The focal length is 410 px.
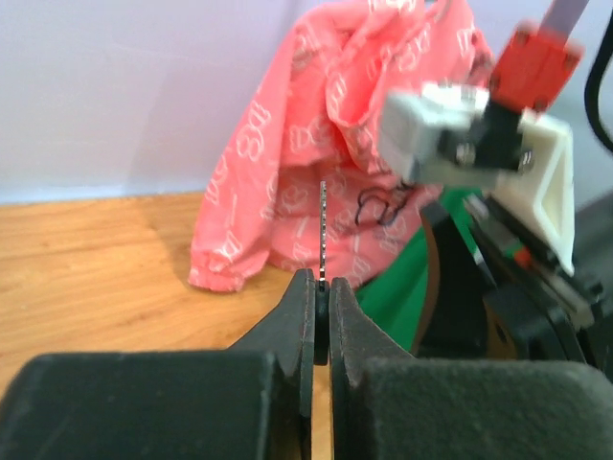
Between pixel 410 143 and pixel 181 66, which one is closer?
pixel 410 143

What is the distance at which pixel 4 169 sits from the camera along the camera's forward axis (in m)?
0.600

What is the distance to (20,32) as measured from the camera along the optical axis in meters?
0.522

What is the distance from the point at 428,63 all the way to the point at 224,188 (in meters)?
0.322

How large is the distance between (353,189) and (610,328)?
53.6 centimetres

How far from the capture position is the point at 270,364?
0.127 ft

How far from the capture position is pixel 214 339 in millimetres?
532

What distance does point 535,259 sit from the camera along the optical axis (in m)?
0.146

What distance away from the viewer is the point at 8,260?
0.530 meters

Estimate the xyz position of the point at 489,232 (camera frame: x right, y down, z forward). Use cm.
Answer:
(7.3, 0.1, 16.2)

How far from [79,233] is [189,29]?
34.6cm

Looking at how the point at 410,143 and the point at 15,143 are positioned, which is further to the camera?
the point at 15,143

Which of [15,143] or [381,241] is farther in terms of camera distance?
[381,241]

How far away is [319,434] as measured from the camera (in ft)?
1.541

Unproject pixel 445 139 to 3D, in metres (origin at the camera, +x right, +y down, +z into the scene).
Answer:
(0.042, -0.027, 0.122)

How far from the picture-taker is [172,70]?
0.660 m

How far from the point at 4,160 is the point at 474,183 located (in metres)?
0.669

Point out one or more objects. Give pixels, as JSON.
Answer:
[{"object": "key", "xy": [323, 225]}]
